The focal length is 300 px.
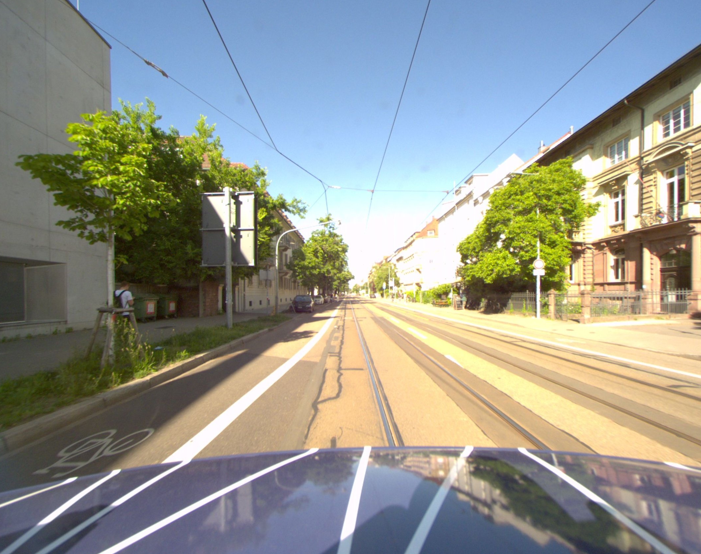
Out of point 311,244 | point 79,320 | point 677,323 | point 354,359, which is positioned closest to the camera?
point 354,359

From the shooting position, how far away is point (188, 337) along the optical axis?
996 centimetres

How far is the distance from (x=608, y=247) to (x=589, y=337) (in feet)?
37.3

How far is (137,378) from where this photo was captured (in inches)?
227

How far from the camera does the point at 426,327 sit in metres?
15.2

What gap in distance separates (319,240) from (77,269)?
2552 cm

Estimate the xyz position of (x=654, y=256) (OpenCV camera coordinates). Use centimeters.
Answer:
(1716, -117, 1605)

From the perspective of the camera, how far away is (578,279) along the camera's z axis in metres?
20.8

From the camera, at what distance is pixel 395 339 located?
11148 mm

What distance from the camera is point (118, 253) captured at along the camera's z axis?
17508 mm

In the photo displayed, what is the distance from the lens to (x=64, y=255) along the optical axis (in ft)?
38.2

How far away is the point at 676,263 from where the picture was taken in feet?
52.8

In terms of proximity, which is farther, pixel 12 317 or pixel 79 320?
pixel 79 320

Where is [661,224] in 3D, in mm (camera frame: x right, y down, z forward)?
(17070, -2856, 15678)

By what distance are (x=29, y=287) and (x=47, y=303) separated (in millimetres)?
705

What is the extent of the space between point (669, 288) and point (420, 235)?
2468 inches

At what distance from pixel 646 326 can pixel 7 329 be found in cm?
2470

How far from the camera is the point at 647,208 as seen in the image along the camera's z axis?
1659 centimetres

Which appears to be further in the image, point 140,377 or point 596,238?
point 596,238

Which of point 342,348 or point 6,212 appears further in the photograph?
point 6,212

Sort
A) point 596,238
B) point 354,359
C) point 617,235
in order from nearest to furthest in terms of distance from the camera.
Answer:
point 354,359, point 617,235, point 596,238

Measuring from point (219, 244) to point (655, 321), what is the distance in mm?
20719

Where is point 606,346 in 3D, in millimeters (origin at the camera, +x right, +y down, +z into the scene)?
(9101, 2458, 10013)
